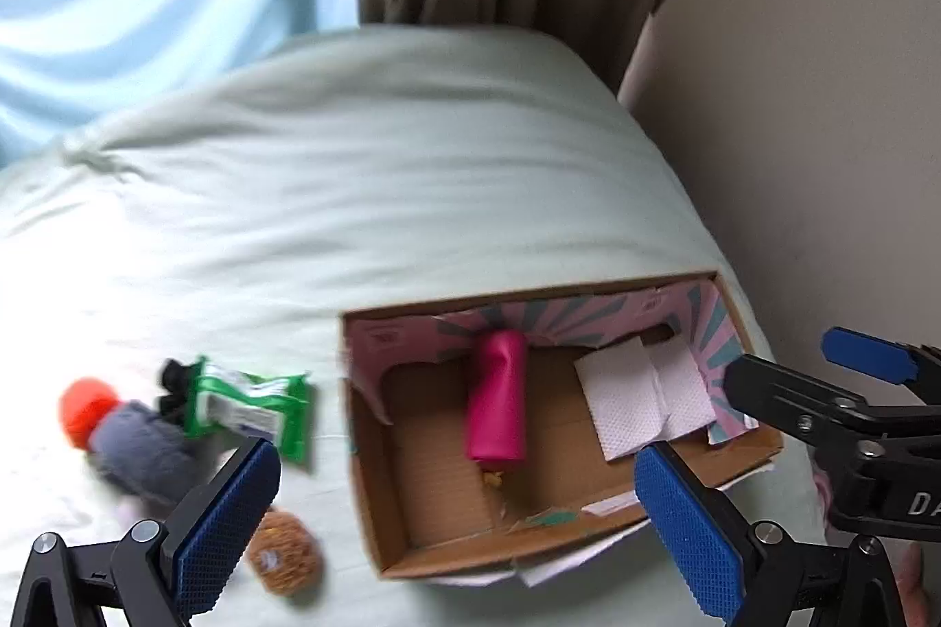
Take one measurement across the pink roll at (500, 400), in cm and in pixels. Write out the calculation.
Actual size ~ 4.1 cm
Opposite edges: (468, 400), (525, 401)
Size in the image = sqrt((525 - 468)**2 + (401 - 400)**2) = 57 px
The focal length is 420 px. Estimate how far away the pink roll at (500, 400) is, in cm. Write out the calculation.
Depth = focal length * actual size / size in the image = 420 * 4.1 / 57 = 30.2 cm
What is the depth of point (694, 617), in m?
0.276
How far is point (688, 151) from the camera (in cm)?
64.6
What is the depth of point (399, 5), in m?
0.533
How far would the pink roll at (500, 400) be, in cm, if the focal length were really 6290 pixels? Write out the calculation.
Depth = focal length * actual size / size in the image = 6290 * 4.1 / 57 = 452.4 cm
